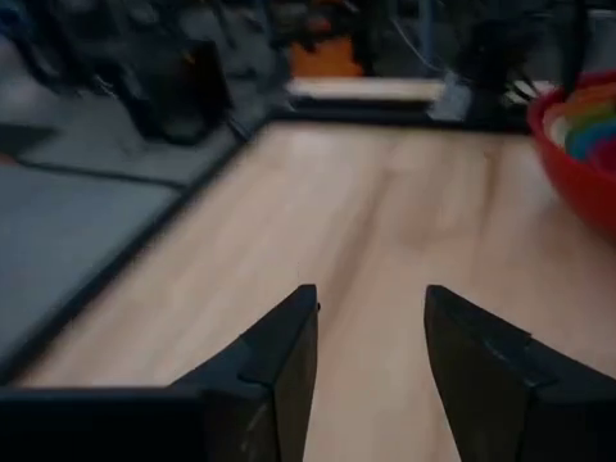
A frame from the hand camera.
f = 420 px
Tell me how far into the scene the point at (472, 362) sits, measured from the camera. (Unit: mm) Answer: 75
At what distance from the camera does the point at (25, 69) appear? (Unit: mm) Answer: 4600
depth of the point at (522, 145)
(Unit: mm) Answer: 578
